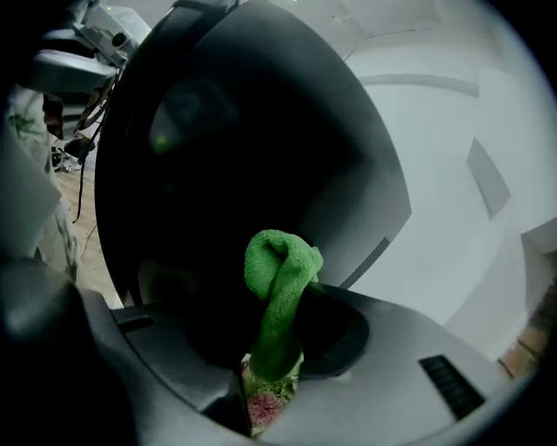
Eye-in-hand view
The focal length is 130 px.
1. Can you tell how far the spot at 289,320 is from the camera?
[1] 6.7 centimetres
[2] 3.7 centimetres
[1]
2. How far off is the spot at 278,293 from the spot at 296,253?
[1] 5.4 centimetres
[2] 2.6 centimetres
[2]
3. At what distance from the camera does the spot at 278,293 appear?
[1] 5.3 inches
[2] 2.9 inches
[2]
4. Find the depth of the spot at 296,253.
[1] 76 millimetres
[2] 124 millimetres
[1]
